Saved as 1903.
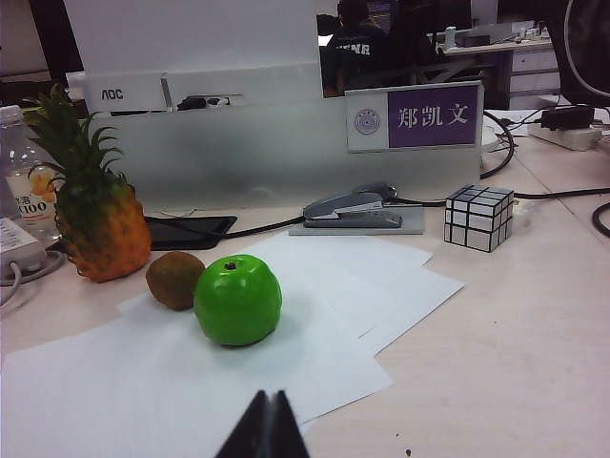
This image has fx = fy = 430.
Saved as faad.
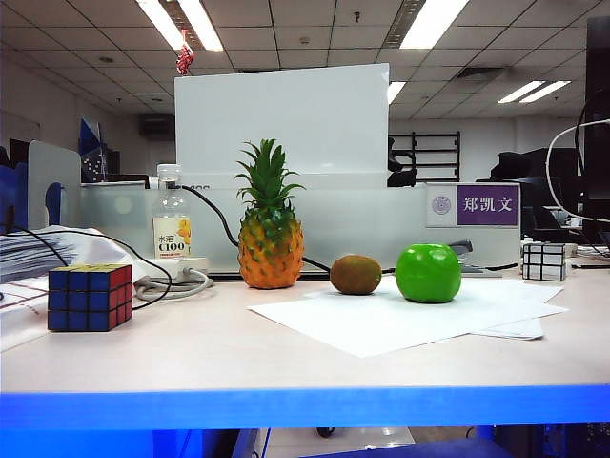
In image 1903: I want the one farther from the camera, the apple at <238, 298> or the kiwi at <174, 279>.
kiwi
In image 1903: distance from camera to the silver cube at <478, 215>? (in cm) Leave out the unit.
49.2
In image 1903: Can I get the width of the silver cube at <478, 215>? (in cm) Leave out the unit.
7.8
